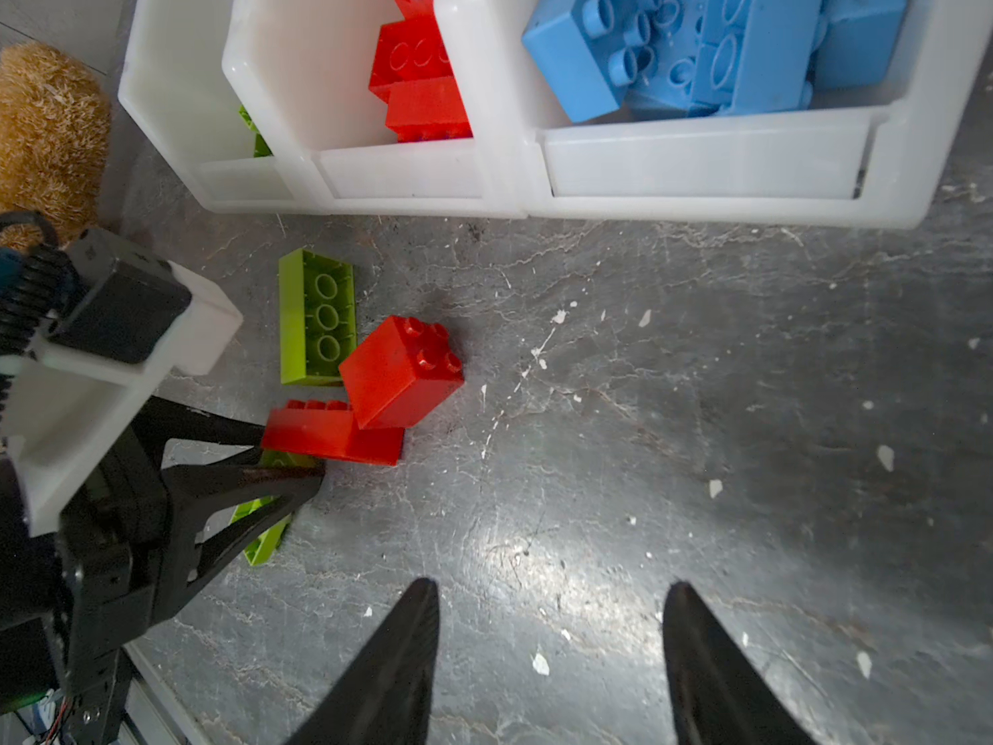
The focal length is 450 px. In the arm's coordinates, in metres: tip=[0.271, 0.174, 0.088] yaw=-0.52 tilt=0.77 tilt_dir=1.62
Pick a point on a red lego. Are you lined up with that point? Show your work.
Red lego: pixel (403, 370)
Where the gripper would land if lowered vertically: (661, 530)
Error right in the picture: about -0.097 m
Error up in the picture: about 0.054 m
Picture right, in the arm's axes = (cos(yaw), sin(yaw)) = (cos(-0.52), sin(-0.52)) = (0.868, -0.497)
Picture up, in the arm's axes = (-sin(yaw), cos(yaw)) = (0.497, 0.868)
Move = error right * picture right + error up * picture up = -0.097 * (0.868, -0.497) + 0.054 * (0.497, 0.868) = (-0.057, 0.095) m
New position = tip + move = (0.271, 0.174) + (-0.057, 0.095) = (0.214, 0.269) m
Distance to move = sqrt((-0.057)^2 + 0.095^2) = 0.111 m
Lined up (within 0.02 m)? 0.111 >= 0.02, so no
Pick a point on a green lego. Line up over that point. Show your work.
Green lego: pixel (319, 314)
Where the gripper would land if lowered vertically: (661, 530)
Error right in the picture: about -0.171 m
Error up in the picture: about 0.086 m
Picture right, in the arm's axes = (cos(yaw), sin(yaw)) = (cos(-0.52), sin(-0.52)) = (0.868, -0.497)
Picture up, in the arm's axes = (-sin(yaw), cos(yaw)) = (0.497, 0.868)
Move = error right * picture right + error up * picture up = -0.171 * (0.868, -0.497) + 0.086 * (0.497, 0.868) = (-0.106, 0.160) m
New position = tip + move = (0.271, 0.174) + (-0.106, 0.160) = (0.165, 0.334) m
Distance to move = sqrt((-0.106)^2 + 0.160^2) = 0.192 m
Lined up before the move (within 0.02 m)? 0.192 >= 0.02, so no
